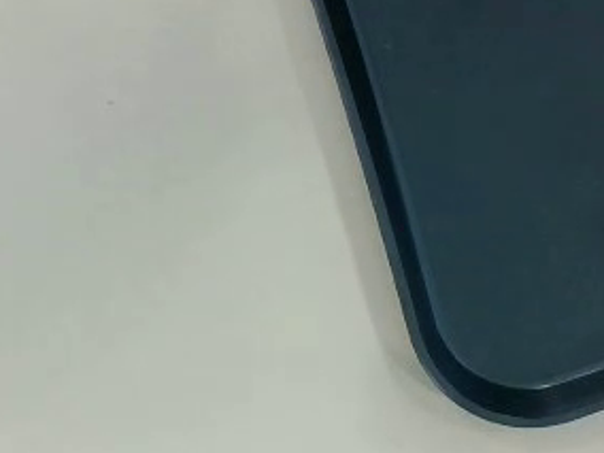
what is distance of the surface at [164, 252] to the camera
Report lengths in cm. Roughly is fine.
about 32 centimetres
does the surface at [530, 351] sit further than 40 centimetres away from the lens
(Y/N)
N
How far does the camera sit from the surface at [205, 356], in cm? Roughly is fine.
about 32 centimetres
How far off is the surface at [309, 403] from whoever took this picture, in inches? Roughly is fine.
about 13 inches
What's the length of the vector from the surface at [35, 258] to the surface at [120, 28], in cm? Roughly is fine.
about 10 centimetres
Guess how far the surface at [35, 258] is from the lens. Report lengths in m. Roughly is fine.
about 0.32 metres
